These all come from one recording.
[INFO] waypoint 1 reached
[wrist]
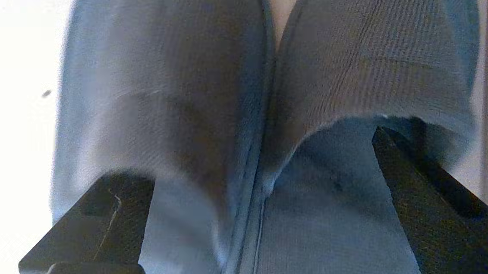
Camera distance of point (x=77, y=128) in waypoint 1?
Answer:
Estimated at 14.3 centimeters.
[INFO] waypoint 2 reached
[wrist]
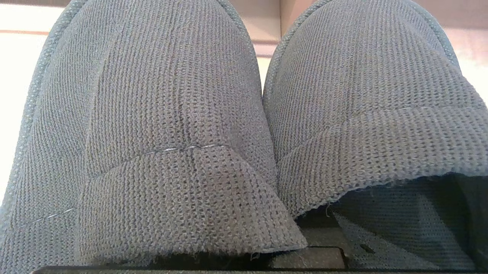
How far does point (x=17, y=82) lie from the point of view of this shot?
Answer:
The depth is 66.5 centimeters.
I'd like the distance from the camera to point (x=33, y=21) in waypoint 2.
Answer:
About 63.2 centimeters.
